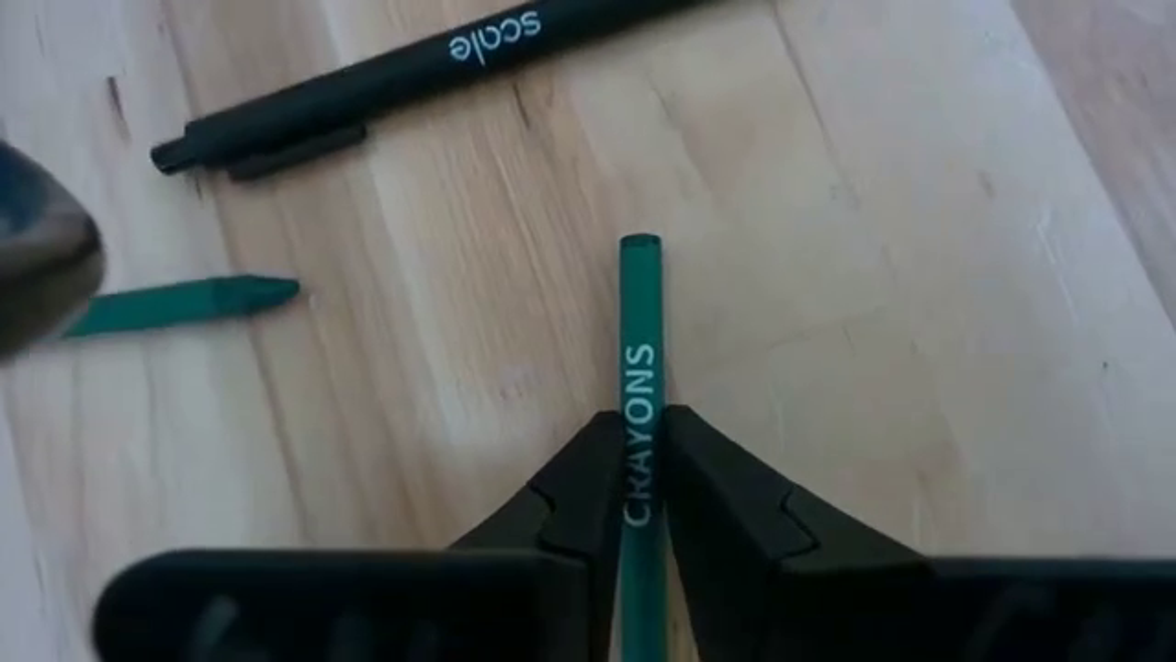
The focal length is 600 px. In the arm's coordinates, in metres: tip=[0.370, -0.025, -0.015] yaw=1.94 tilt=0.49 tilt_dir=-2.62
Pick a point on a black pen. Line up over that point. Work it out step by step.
Black pen: at (267, 135)
Going straight down, the gripper lands at: (647, 441)
Error right in the image ≈ -0.067 m
Error up in the image ≈ 0.055 m
Image right, in the arm's axes = (cos(yaw), sin(yaw)) = (cos(1.94), sin(1.94)) = (-0.361, 0.933)
Image up, in the arm's axes = (-sin(yaw), cos(yaw)) = (-0.933, -0.361)
Move = error right × image right + error up × image up = -0.067 × (-0.361, 0.933) + 0.055 × (-0.933, -0.361) = (-0.027, -0.082) m
New position = tip + move = (0.370, -0.025) + (-0.027, -0.082) = (0.343, -0.107) m
Length of the move = √((-0.027)² + (-0.082)²) = 0.086 m
Lined up to begin with (within 0.02 m)? 0.086 ≥ 0.02, so no
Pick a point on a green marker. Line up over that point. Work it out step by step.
Green marker: at (210, 300)
Going straight down, the gripper lands at: (647, 441)
Error right in the image ≈ -0.076 m
Error up in the image ≈ 0.025 m
Image right, in the arm's axes = (cos(yaw), sin(yaw)) = (cos(1.94), sin(1.94)) = (-0.361, 0.933)
Image up, in the arm's axes = (-sin(yaw), cos(yaw)) = (-0.933, -0.361)
Move = error right × image right + error up × image up = -0.076 × (-0.361, 0.933) + 0.025 × (-0.933, -0.361) = (0.004, -0.080) m
New position = tip + move = (0.370, -0.025) + (0.004, -0.080) = (0.374, -0.105) m
Length of the move = √(0.004² + (-0.080)²) = 0.080 m
Lined up to begin with (within 0.02 m)? 0.080 ≥ 0.02, so no
